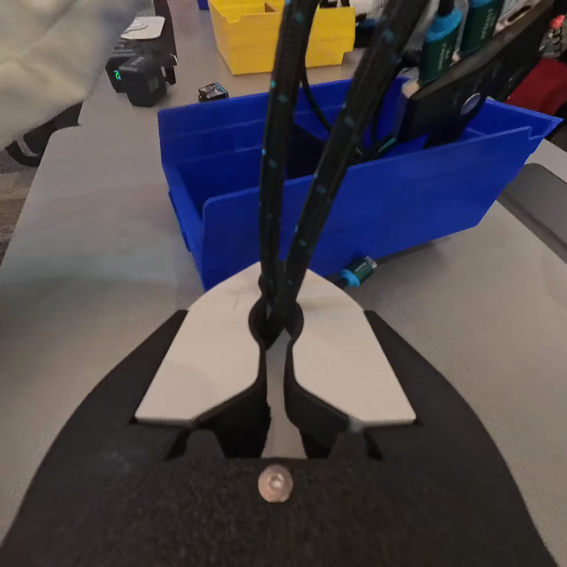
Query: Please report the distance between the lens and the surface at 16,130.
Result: 8.5 inches
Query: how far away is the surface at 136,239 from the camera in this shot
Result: 12.5 inches
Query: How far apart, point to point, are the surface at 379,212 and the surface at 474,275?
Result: 6.1 inches
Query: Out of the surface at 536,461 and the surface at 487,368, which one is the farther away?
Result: the surface at 487,368
